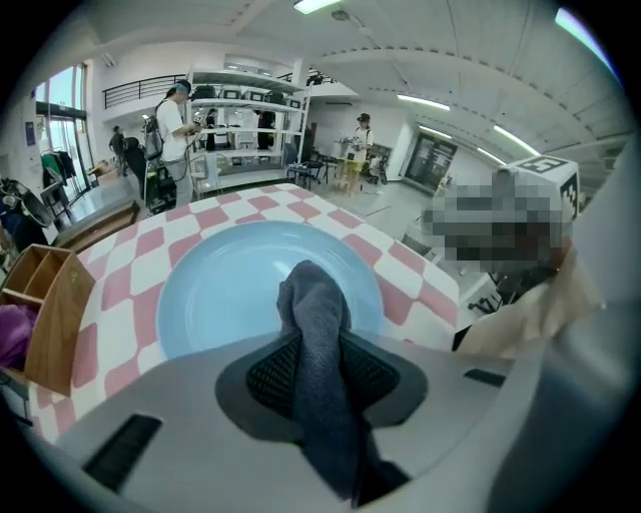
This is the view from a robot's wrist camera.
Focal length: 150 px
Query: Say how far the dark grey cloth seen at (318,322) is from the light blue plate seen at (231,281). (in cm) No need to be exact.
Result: 15 cm
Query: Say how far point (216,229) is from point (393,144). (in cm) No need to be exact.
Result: 610 cm
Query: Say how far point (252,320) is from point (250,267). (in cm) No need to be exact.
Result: 8 cm
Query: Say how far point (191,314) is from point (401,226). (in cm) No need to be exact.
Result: 282 cm
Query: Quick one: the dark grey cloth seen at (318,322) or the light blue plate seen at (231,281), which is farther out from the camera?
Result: the light blue plate
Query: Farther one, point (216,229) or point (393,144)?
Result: point (393,144)
